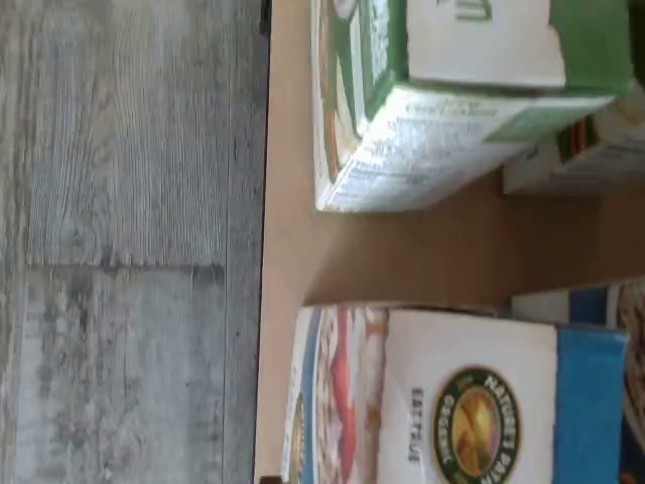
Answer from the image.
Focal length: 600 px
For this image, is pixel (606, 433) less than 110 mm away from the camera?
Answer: no
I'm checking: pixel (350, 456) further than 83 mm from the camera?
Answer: yes
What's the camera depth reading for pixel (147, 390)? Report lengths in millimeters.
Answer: Around 411 mm.
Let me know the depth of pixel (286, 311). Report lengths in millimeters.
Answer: Approximately 347 mm.
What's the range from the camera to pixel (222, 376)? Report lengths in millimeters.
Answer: Maybe 416 mm.
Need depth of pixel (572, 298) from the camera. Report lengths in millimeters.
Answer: Roughly 278 mm.
